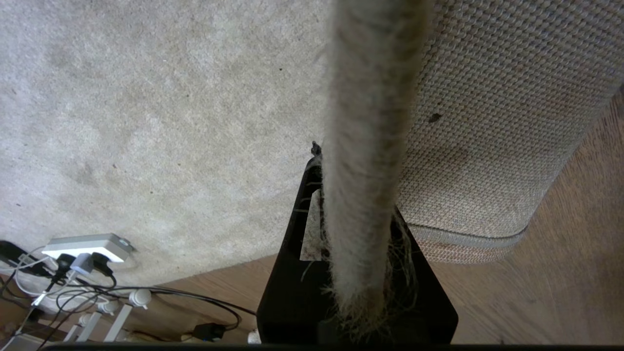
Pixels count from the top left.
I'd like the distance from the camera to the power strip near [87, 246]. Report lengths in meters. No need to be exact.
0.55 meters
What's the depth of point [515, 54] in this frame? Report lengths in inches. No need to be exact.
4 inches
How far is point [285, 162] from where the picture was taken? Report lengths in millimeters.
330 millimeters
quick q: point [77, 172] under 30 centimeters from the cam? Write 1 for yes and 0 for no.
0
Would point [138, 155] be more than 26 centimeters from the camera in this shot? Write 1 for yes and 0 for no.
1
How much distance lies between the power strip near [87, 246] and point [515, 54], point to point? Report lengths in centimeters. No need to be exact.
67 centimeters
